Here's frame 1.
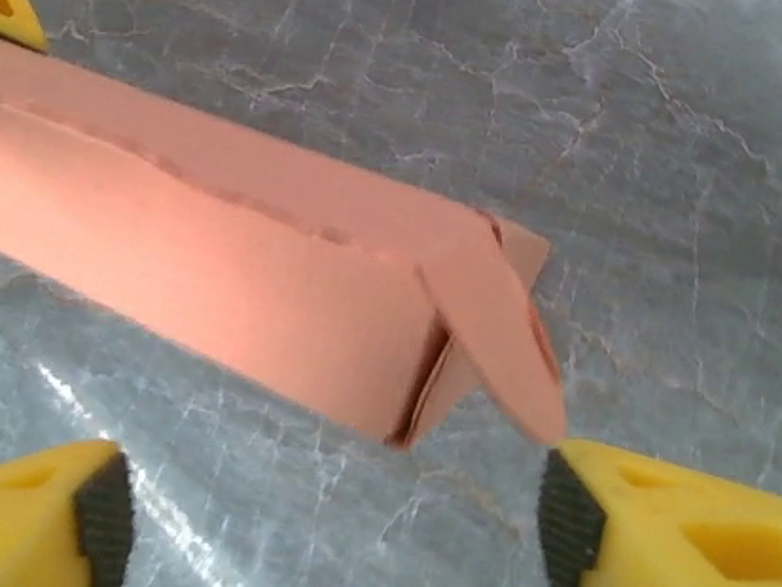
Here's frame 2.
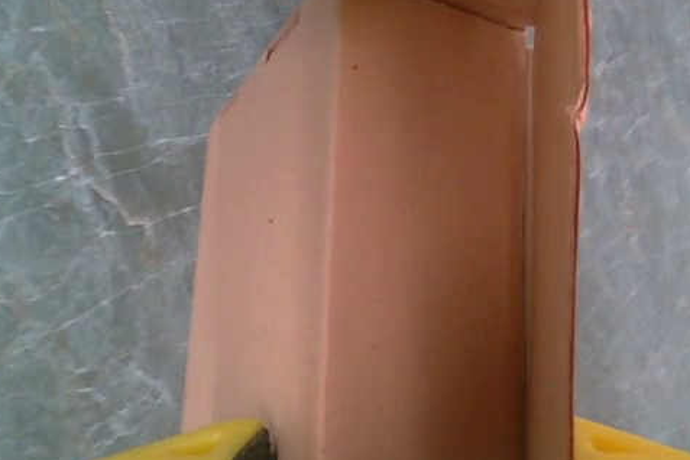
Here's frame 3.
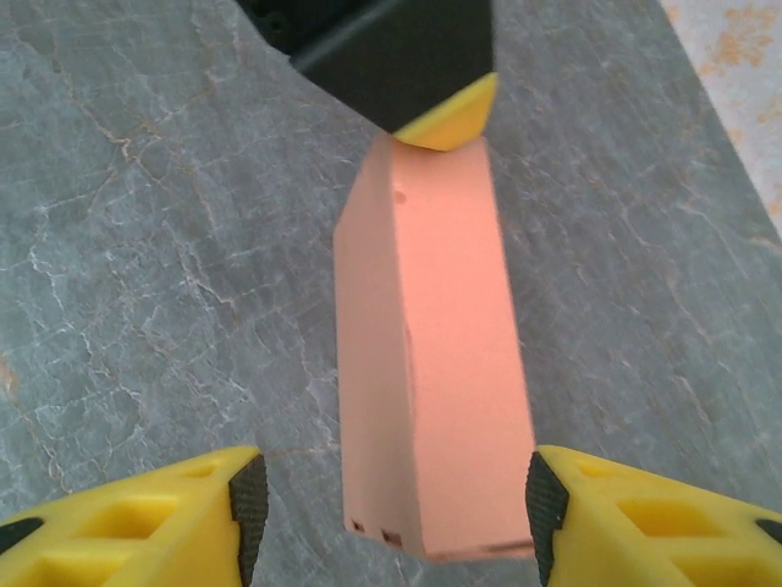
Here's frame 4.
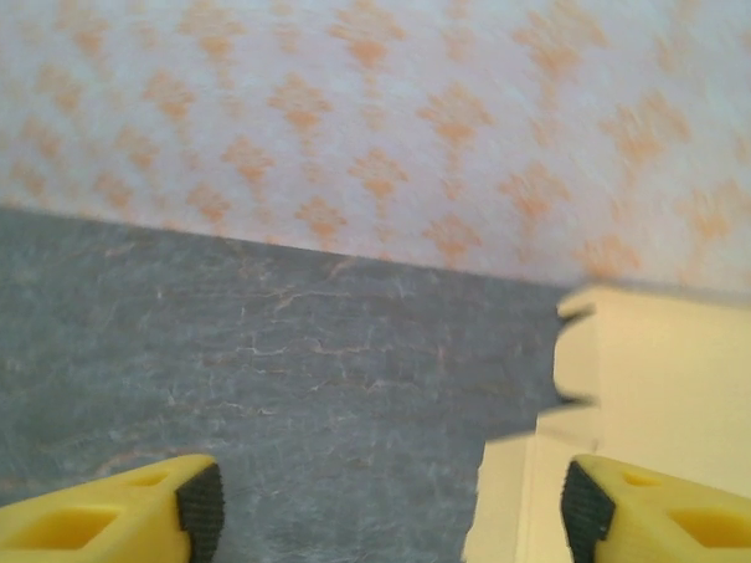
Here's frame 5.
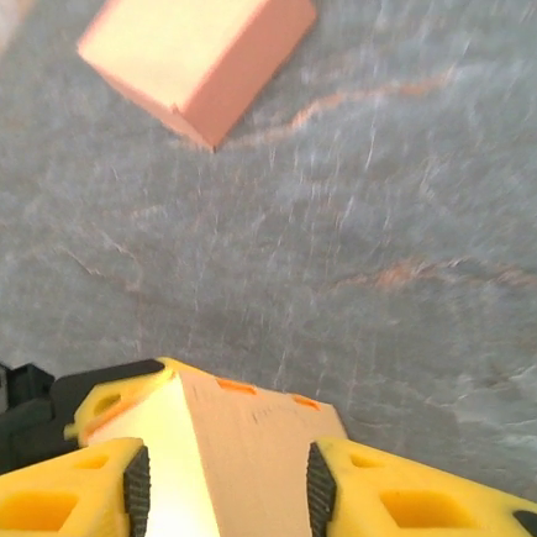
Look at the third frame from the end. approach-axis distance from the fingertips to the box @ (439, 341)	2 inches
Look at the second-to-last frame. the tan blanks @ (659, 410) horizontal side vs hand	right
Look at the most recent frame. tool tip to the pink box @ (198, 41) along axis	10 inches
